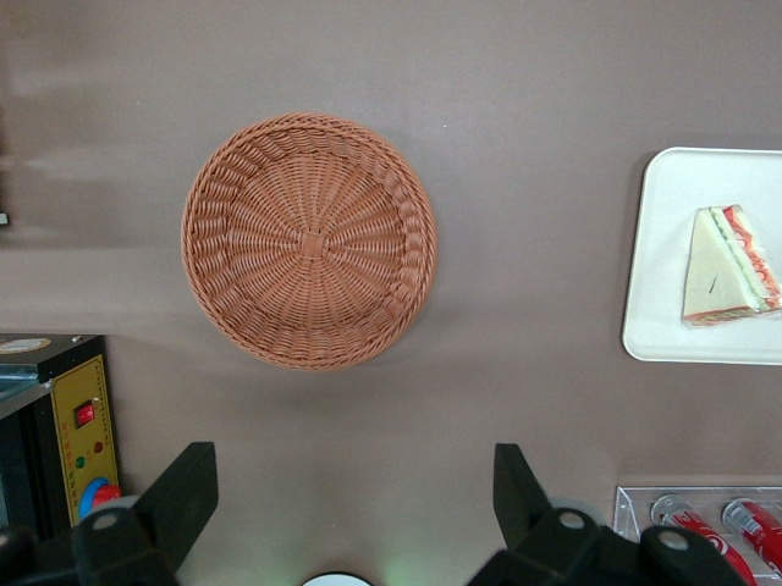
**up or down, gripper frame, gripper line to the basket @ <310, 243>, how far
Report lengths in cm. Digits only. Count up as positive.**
5.0

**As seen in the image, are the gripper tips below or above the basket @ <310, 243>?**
below

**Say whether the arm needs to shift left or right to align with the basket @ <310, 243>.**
left

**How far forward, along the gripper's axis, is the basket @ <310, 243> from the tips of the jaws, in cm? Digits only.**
43.5

